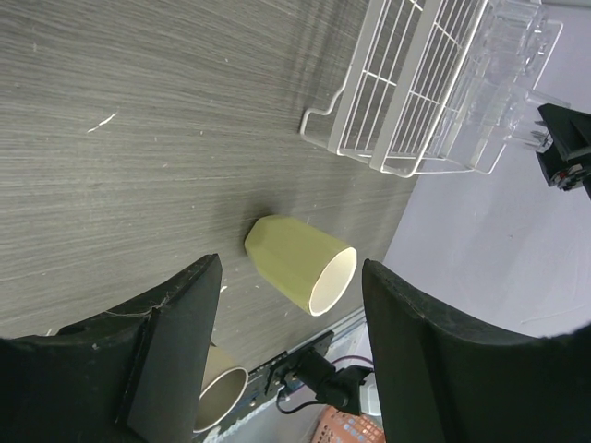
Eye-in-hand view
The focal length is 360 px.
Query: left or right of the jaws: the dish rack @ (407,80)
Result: right
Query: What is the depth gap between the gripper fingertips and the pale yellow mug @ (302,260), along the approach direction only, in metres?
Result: roughly 0.12 metres
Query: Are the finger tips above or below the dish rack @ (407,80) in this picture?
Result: below
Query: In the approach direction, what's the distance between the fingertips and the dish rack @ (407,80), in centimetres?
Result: roughly 22 centimetres
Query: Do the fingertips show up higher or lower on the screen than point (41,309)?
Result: higher
